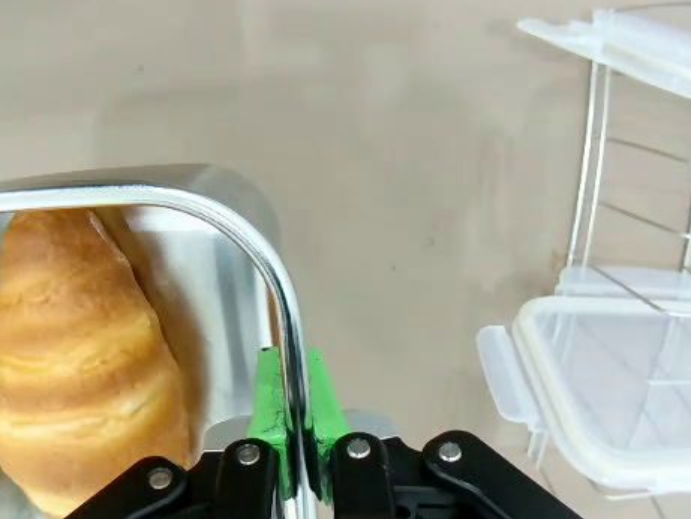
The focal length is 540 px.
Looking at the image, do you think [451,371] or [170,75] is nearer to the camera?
[170,75]

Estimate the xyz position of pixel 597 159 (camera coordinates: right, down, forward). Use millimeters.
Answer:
(153, -60, 304)

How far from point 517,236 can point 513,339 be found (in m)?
0.065

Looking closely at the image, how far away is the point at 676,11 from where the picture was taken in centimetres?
27.5

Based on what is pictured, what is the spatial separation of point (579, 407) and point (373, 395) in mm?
151

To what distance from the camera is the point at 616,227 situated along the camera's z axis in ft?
1.037

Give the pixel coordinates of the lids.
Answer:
(657,378)

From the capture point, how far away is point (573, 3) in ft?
0.907

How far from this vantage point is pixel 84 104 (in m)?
0.289

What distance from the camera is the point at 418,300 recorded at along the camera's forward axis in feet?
1.082

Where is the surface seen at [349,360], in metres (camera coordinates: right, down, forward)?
(0.003, 0.064, 0.341)

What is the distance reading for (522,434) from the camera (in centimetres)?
36.1

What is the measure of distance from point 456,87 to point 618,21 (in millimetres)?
114

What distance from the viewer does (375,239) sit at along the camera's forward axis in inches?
12.52

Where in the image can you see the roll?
(74, 347)

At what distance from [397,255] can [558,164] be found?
0.112 metres

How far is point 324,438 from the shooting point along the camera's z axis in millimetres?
112

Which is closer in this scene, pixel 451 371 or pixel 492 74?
pixel 492 74

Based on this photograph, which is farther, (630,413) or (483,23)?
(483,23)
